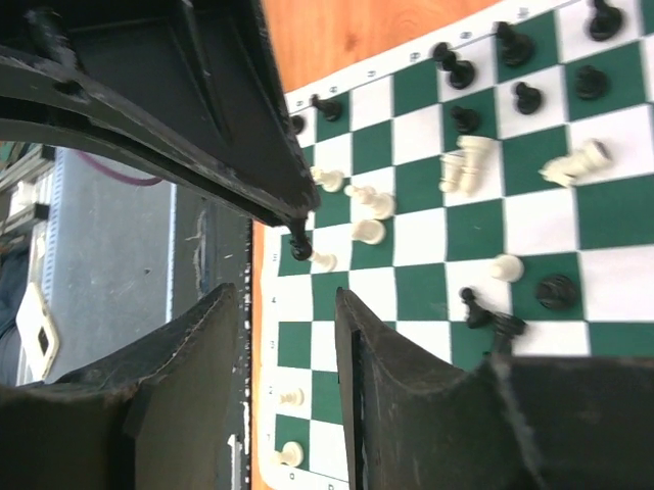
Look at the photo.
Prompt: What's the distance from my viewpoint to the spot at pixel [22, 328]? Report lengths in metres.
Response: 0.708 metres

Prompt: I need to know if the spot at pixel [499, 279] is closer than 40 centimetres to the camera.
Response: yes

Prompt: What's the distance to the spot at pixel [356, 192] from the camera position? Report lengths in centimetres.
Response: 30.2 centimetres

